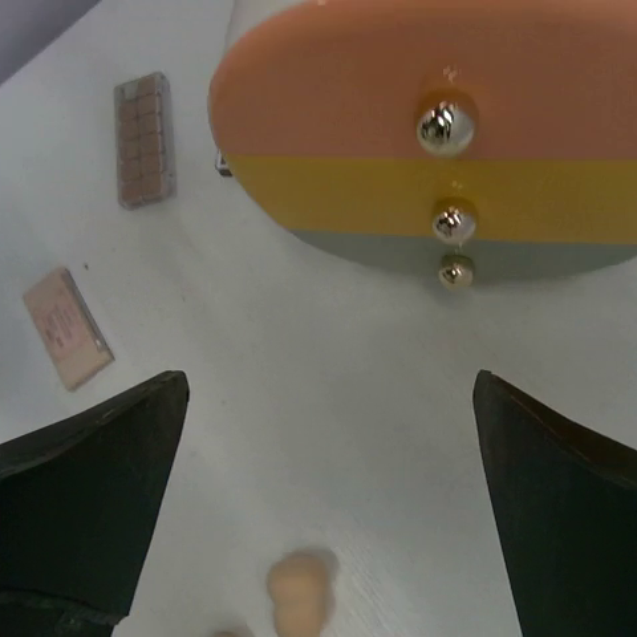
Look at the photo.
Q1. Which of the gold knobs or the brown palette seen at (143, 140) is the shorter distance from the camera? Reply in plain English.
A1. It looks like the gold knobs is nearer.

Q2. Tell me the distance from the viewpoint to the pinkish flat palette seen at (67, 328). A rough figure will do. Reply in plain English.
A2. Looks like 44 cm.

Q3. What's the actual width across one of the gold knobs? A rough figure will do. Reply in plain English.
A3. Somewhere near 2 cm.

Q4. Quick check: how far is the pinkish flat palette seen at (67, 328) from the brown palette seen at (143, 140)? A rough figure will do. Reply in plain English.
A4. Best guess: 18 cm.

